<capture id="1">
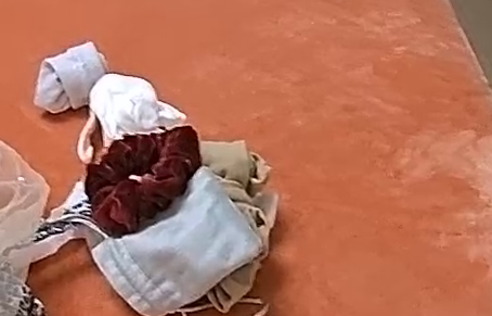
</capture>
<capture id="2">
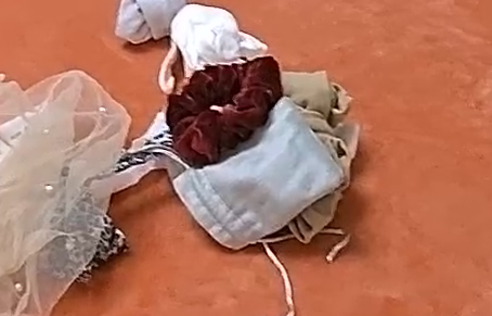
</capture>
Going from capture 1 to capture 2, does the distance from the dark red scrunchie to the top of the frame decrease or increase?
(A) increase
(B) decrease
(B)
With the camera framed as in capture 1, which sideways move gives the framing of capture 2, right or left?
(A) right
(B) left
(B)
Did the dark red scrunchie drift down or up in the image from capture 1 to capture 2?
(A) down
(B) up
(B)
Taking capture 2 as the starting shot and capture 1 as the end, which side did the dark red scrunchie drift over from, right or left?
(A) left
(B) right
(B)
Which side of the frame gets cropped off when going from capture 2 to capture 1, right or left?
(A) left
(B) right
(A)
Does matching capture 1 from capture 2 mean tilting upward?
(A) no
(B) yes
(B)
